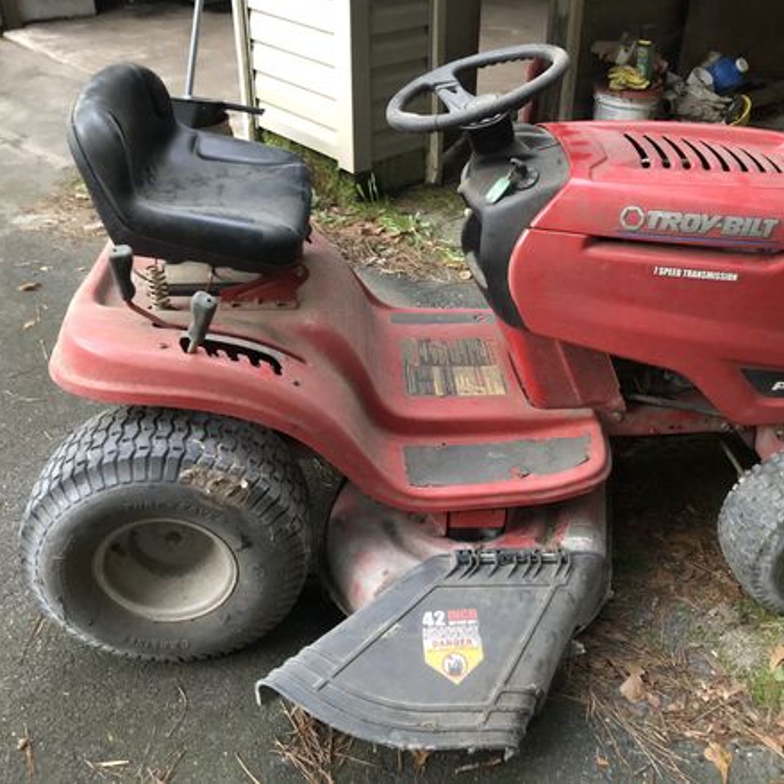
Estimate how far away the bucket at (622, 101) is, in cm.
509.0
